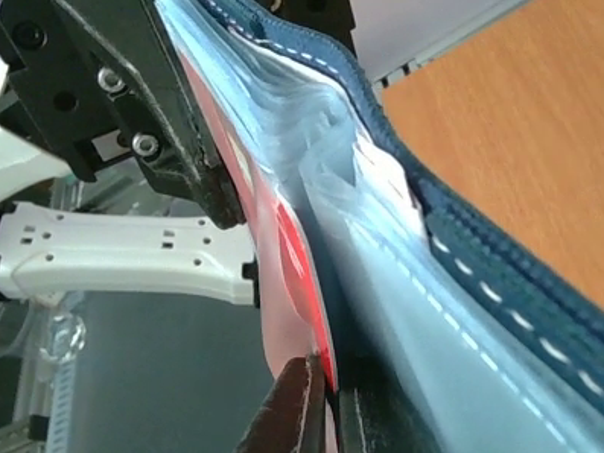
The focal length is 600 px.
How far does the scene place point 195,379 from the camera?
0.671 meters

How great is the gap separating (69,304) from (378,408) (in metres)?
0.862

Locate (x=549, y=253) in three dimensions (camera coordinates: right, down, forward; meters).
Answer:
(0.203, 0.022, 0.484)

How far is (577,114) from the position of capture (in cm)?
51.6

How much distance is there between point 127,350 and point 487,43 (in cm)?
55.8

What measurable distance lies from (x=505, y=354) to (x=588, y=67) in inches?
21.58

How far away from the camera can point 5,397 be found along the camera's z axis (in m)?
0.883

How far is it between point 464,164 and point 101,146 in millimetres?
438

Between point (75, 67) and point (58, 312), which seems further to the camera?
point (58, 312)

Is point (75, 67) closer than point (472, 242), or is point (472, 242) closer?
point (472, 242)

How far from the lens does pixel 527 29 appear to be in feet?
1.920

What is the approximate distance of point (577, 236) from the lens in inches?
18.72

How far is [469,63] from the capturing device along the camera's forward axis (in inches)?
24.21

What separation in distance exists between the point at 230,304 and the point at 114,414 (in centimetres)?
19.7

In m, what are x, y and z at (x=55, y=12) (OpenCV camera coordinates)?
(-0.065, -0.057, 0.157)

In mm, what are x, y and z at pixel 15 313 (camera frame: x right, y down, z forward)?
(-366, 111, 793)

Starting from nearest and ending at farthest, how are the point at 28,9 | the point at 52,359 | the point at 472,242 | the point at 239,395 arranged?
the point at 472,242 < the point at 28,9 < the point at 239,395 < the point at 52,359

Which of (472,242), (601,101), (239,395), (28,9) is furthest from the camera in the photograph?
(239,395)

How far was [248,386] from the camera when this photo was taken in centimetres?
62.1

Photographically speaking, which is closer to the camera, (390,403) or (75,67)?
(390,403)

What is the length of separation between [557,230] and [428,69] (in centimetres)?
25.0

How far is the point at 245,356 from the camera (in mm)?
638

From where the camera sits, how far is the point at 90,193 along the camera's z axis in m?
0.946
